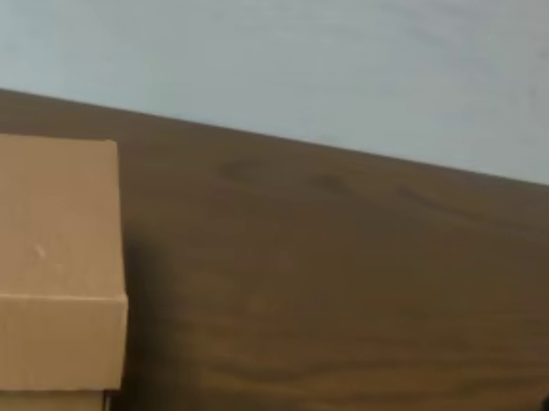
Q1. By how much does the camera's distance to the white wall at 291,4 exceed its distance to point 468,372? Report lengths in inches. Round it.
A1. 7 inches

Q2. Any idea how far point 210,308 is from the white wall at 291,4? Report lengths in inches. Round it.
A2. 12 inches

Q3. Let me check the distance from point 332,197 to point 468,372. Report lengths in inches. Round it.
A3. 8 inches

